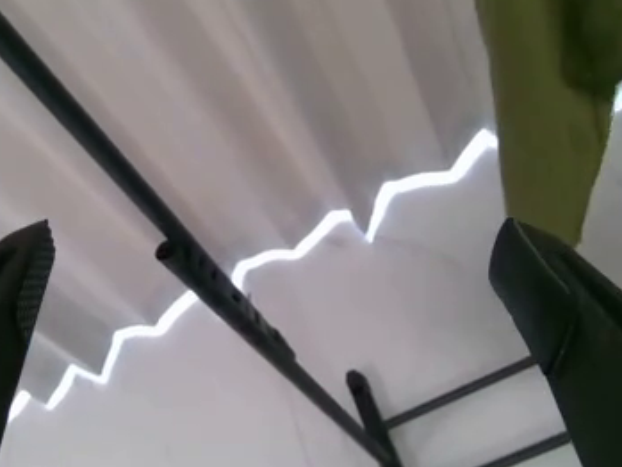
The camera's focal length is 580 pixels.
does pixel 505,339 exceed 260 centimetres in distance from the camera
A. Yes
B. No
B
Could you estimate how far pixel 32,213 is from the camera?
A. 112.0 centimetres
B. 70.0 centimetres
A
From this vantage point, how far off is pixel 353,368?
A. 51.6 centimetres
B. 79.3 centimetres
C. 122.0 centimetres
D. 33.5 centimetres
C
Between pixel 234,73 and pixel 327,455, what's the distance?
A. 75.9 centimetres
B. 140.0 centimetres
A
Which sits further from the lens, pixel 98,360 or pixel 327,455?
A. pixel 327,455
B. pixel 98,360
B
Straight-line distance, pixel 398,241 to pixel 98,360?
A. 207.5 centimetres
B. 51.0 centimetres
C. 129.9 centimetres
D. 81.4 centimetres
D
